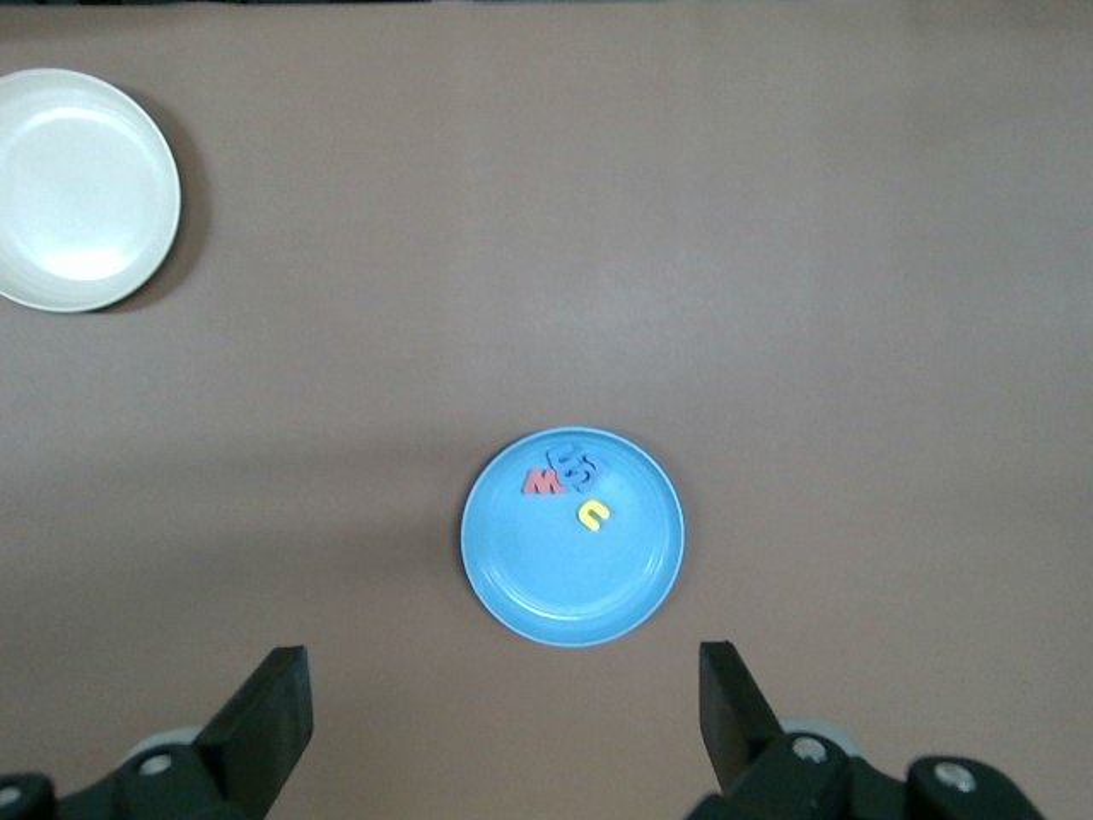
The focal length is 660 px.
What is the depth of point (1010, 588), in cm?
62.4
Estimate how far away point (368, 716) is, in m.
0.61
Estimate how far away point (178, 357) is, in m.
0.59
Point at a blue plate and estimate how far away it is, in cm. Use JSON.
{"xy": [571, 516], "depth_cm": 60.3}
